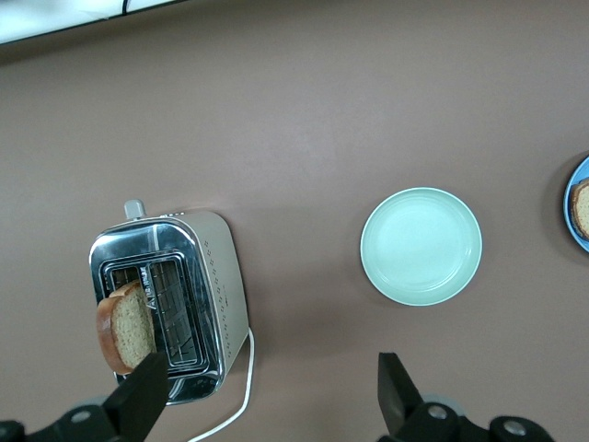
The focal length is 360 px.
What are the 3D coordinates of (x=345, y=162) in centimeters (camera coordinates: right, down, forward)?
(8.2, -10.6, 60.4)

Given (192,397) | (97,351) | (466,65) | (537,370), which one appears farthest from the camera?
(97,351)

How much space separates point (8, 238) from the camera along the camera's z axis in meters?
0.656

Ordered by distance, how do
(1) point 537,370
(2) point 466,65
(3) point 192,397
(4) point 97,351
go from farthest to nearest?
(4) point 97,351 > (1) point 537,370 > (2) point 466,65 > (3) point 192,397

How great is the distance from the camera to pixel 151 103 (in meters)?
0.614

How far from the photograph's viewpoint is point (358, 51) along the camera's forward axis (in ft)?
1.916

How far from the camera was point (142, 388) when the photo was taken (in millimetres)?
124

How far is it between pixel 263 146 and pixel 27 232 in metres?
0.468

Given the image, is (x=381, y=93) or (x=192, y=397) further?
(x=381, y=93)

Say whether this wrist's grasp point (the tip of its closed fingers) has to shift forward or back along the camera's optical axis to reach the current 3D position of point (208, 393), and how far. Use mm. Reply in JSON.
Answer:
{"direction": "forward", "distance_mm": 302}

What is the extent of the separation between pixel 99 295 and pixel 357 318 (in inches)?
16.03

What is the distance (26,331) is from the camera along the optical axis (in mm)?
673

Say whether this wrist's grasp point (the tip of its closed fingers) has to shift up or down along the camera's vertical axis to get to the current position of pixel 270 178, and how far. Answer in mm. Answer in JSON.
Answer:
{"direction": "up", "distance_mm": 143}

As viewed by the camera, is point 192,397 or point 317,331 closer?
point 192,397

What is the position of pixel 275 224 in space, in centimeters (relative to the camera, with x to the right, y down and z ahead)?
(-3.8, -0.1, 62.2)

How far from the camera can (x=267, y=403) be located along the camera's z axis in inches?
25.83

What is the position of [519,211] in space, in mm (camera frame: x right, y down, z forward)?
(373, -23, 594)

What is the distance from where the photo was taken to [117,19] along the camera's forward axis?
1.977ft

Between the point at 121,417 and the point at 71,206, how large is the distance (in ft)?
2.114

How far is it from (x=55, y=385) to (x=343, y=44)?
0.819m

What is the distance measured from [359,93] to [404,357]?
0.464m

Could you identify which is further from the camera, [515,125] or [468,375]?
[468,375]

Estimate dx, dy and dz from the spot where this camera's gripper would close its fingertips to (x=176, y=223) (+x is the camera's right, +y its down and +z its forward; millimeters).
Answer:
(-143, -64, 286)

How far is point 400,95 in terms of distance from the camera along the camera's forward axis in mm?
587

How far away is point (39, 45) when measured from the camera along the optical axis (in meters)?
0.616

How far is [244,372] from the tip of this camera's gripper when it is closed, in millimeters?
537

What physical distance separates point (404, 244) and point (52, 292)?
2.128 feet
